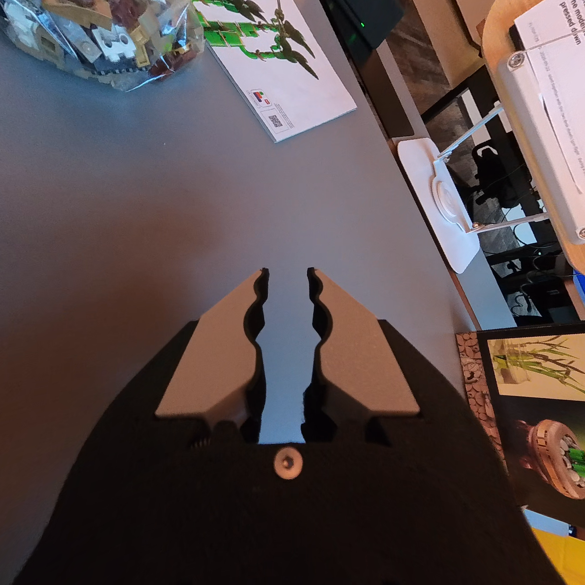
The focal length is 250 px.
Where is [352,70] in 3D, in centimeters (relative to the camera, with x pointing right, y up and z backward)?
(8.4, 31.4, -34.7)

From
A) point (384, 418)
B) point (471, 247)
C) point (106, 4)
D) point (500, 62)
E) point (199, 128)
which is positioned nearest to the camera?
point (384, 418)

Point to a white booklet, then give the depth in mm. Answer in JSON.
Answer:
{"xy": [278, 72], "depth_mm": 252}

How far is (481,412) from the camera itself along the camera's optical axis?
30.1 centimetres

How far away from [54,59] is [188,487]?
0.21m

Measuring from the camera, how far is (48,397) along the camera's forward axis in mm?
110

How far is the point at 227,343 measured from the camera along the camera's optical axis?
8.4 cm

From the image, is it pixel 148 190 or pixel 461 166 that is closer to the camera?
pixel 148 190

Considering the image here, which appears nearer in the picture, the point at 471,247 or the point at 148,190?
the point at 148,190

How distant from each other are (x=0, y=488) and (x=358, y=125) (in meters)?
0.42

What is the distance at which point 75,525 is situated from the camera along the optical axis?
45mm

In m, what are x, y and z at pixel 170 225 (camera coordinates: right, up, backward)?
(-0.078, 0.043, -0.157)

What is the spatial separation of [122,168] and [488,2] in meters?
6.86

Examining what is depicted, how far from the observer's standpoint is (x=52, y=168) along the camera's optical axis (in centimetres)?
13.0

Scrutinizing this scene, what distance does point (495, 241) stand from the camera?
2.94 meters

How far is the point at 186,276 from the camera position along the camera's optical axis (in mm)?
156

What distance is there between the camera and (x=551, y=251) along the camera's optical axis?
119.6cm

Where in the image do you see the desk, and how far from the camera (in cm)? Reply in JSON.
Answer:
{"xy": [158, 221], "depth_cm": 15.4}

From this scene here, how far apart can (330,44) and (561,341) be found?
0.45 m
